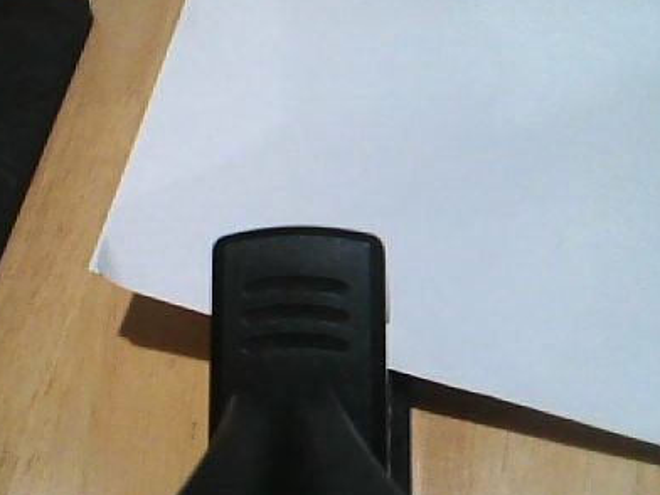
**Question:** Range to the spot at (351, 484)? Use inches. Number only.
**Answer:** 3.5

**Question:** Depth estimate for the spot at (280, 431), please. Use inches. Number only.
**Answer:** 4.0

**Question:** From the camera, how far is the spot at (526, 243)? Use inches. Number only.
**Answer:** 9.5

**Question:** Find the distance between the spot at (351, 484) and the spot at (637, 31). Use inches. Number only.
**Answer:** 8.8

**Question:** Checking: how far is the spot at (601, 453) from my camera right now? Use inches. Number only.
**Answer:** 8.6

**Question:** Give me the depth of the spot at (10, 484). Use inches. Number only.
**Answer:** 9.0

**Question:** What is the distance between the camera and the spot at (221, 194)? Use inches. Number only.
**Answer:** 9.6

